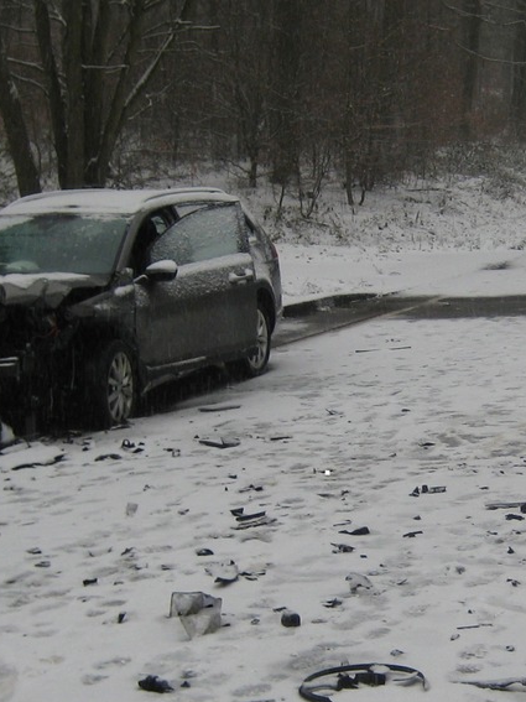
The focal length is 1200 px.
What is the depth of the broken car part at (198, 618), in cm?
521.5
